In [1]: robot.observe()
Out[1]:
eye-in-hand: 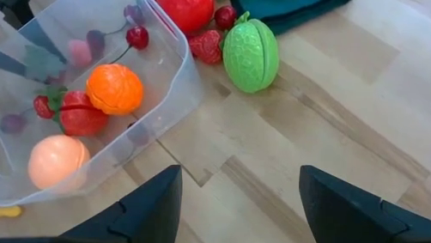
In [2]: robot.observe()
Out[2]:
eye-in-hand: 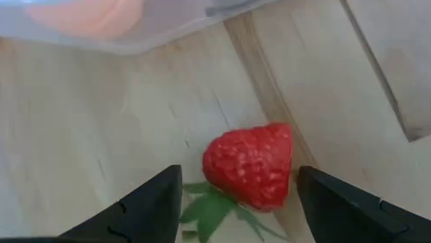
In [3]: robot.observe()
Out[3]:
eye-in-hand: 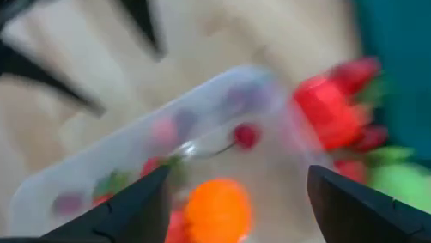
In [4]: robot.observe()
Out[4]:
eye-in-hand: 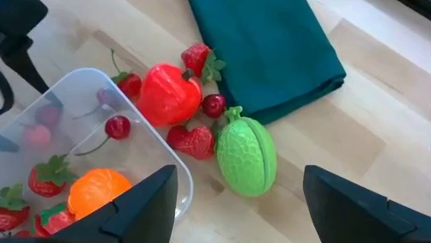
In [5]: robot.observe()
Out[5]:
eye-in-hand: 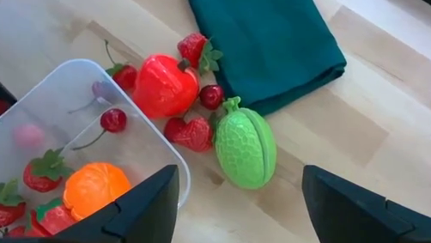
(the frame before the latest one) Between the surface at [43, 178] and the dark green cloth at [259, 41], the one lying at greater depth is the dark green cloth at [259, 41].
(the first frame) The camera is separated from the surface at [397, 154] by 23.1 cm.
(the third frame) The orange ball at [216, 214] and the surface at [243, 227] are 2.3 cm apart.
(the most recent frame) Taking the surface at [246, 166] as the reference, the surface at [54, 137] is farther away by 4.9 cm.
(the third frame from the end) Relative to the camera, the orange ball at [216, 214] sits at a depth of 19.1 cm.
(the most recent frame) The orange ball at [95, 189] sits 22.2 cm from the camera.
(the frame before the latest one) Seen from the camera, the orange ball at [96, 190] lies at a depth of 22.8 cm.
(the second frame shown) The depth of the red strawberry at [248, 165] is 9.9 cm.
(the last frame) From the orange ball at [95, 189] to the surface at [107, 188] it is 0.9 cm.
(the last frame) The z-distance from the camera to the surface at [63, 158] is 26.3 cm.
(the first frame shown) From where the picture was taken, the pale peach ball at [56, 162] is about 24.7 cm away.
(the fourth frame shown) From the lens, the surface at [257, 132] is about 23.8 cm away.
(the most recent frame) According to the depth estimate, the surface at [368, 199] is 7.4 cm from the camera.
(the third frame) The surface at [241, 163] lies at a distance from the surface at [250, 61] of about 9.6 cm.
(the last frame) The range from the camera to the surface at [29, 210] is 26.7 cm.
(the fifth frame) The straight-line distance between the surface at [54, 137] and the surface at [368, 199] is 28.0 cm.
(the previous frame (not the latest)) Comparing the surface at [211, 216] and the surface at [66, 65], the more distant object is the surface at [66, 65].
